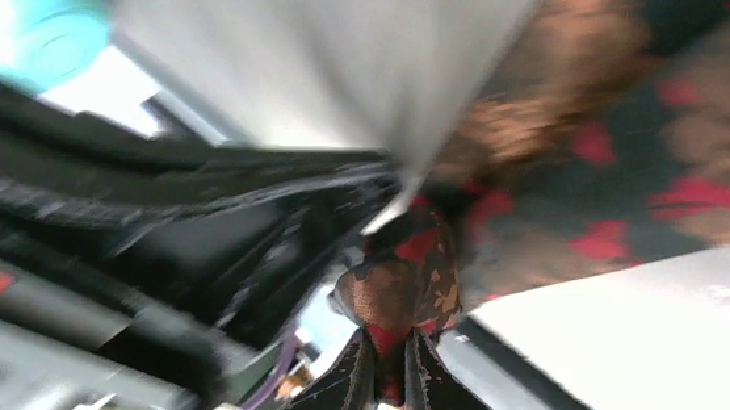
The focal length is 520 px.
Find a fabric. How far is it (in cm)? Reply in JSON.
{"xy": [645, 129], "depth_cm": 8.4}
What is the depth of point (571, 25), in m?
0.091
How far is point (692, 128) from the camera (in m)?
0.076
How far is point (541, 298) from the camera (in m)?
0.184
